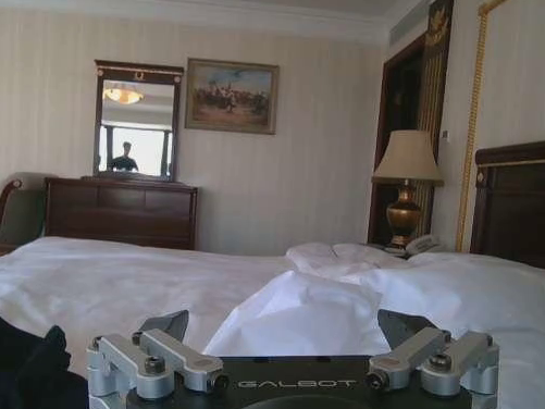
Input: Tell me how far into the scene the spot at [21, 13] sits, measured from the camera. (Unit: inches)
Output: Its depth is about 141.0 in.
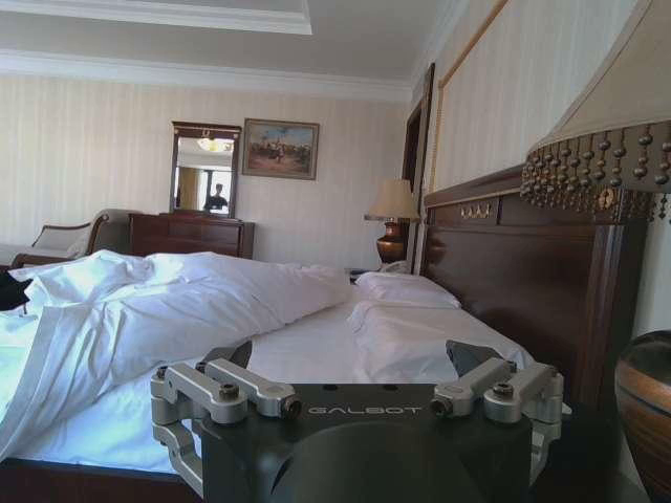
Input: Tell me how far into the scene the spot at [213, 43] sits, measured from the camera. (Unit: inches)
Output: Its depth is about 147.0 in.
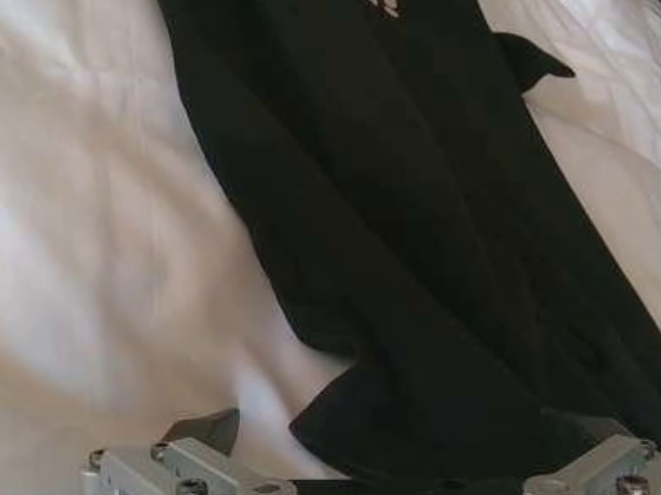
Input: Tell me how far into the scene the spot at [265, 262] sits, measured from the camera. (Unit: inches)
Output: Its depth is about 9.5 in.
